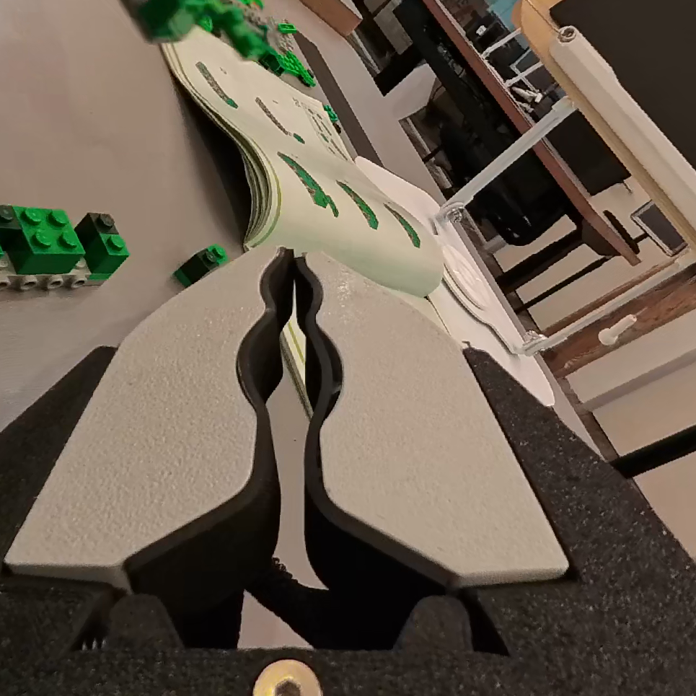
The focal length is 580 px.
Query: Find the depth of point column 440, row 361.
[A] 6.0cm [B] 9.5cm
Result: [B] 9.5cm
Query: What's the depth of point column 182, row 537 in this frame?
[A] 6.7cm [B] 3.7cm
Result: [A] 6.7cm
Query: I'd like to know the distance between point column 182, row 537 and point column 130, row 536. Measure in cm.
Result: 0.6cm
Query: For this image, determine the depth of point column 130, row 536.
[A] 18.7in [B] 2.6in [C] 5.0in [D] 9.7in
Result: [B] 2.6in
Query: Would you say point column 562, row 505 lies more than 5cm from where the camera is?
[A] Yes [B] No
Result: [A] Yes
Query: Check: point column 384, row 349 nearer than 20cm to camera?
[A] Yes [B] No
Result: [A] Yes
